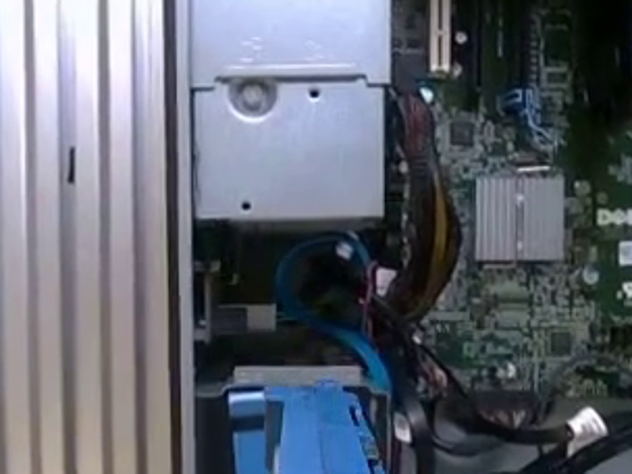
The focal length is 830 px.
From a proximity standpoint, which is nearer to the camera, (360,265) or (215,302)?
(215,302)

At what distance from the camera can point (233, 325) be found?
30.4 centimetres

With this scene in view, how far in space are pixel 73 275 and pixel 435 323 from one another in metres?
0.192

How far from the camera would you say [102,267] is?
1.429ft

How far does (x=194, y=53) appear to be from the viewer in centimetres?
27.3

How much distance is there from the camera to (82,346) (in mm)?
431

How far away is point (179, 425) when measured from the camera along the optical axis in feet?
0.871

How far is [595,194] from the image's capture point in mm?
427

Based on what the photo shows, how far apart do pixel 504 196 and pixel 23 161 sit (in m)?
0.248

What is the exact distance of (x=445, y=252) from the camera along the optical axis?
0.352 metres

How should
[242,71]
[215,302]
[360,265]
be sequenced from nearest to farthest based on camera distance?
[242,71] < [215,302] < [360,265]

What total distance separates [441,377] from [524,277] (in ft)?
0.214

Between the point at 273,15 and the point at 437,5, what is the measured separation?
6.34 inches

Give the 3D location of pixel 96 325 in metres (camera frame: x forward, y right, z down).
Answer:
(0.431, -0.118, 0.047)

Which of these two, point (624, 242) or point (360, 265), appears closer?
point (360, 265)

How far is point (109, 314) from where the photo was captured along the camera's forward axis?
1.422 ft

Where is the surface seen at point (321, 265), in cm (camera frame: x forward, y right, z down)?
(35.8, 0.2, 1.3)

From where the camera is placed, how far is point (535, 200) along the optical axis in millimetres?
418

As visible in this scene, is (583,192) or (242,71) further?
(583,192)

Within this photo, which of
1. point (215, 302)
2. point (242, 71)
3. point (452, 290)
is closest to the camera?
point (242, 71)

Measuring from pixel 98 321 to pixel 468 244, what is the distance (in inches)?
7.74

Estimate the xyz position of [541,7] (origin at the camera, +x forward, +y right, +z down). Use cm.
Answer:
(42.9, 11.0, -11.1)

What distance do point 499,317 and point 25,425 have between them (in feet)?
0.840
